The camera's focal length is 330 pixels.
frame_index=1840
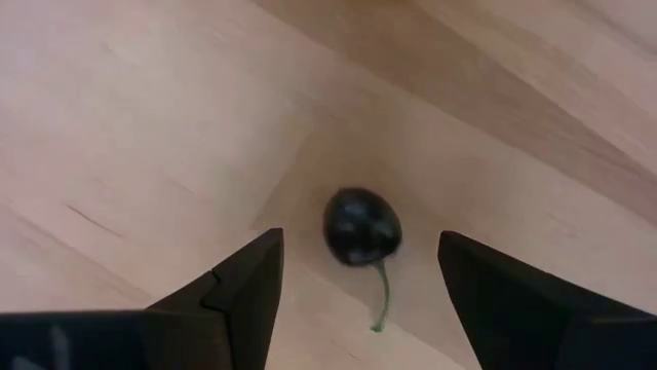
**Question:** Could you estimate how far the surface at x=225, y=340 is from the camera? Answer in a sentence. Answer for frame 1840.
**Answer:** The depth at the surface at x=225, y=340 is 5.8 cm.

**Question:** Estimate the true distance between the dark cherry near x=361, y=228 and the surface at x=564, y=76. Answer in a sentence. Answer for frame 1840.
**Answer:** The distance from the dark cherry near x=361, y=228 to the surface at x=564, y=76 is 8.2 cm.

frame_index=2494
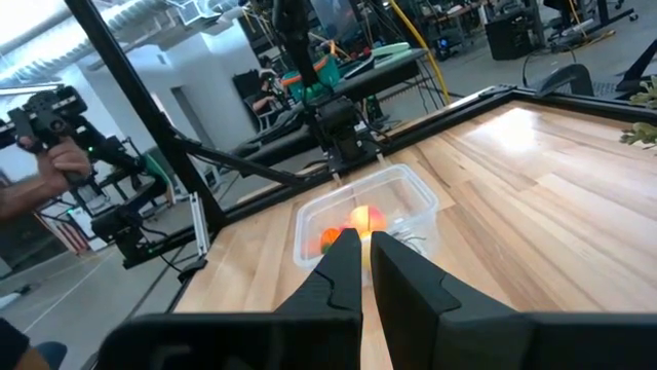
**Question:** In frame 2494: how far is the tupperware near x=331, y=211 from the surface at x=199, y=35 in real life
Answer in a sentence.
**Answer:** The surface at x=199, y=35 and the tupperware near x=331, y=211 are 543.0 cm apart.

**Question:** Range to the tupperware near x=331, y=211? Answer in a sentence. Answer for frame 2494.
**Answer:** The camera is separated from the tupperware near x=331, y=211 by 51.0 cm.

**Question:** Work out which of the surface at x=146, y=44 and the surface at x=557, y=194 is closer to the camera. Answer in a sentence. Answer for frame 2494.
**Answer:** Of the surface at x=146, y=44 and the surface at x=557, y=194, the shallower in depth is the surface at x=557, y=194.

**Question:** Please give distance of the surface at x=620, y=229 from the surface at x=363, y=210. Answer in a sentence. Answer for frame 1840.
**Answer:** Measured point to point, the surface at x=620, y=229 and the surface at x=363, y=210 are 9.0 cm apart.

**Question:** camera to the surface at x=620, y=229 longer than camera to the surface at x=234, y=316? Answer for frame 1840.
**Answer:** yes

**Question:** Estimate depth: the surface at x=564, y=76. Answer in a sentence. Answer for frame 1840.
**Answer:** Judging by eye, the surface at x=564, y=76 is 10.7 cm from the camera.

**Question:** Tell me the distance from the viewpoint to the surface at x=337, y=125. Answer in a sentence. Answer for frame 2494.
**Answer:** The depth at the surface at x=337, y=125 is 73.2 cm.

